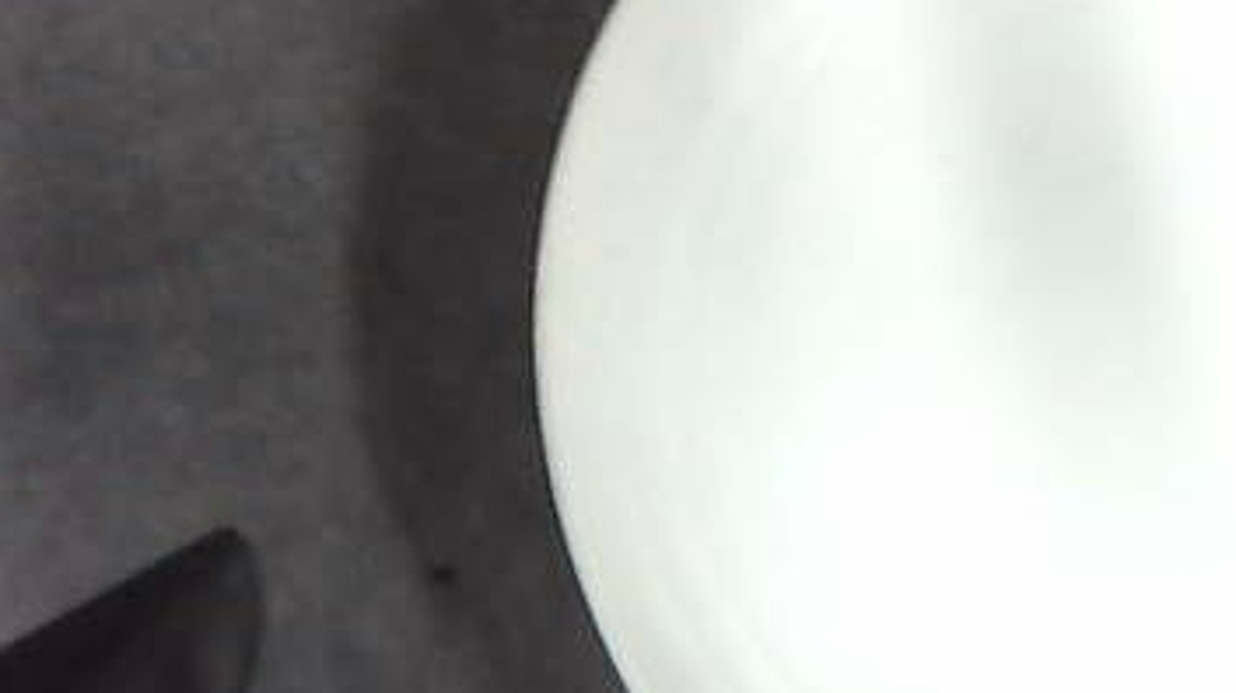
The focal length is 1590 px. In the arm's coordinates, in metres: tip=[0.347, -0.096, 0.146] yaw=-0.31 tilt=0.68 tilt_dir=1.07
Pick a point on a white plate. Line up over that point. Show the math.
White plate: at (1195, 358)
Going straight down, the gripper lands at: (746, 622)
Offset right in the picture ≈ 0.074 m
Offset up in the picture ≈ 0.042 m
Picture right, in the arm's axes = (cos(yaw), sin(yaw)) = (cos(-0.31), sin(-0.31)) = (0.952, -0.305)
Picture up, in the arm's axes = (-sin(yaw), cos(yaw)) = (0.305, 0.952)
Move = offset right · picture right + offset up · picture up = 0.074 · (0.952, -0.305) + 0.042 · (0.305, 0.952) = (0.083, 0.017) m
Goal = tip + move = (0.347, -0.096) + (0.083, 0.017) = (0.430, -0.079) m
Length of the move = √(0.083² + 0.017²) = 0.085 m
Lined up before moving (within 0.02 m)? 0.085 ≥ 0.02, so no
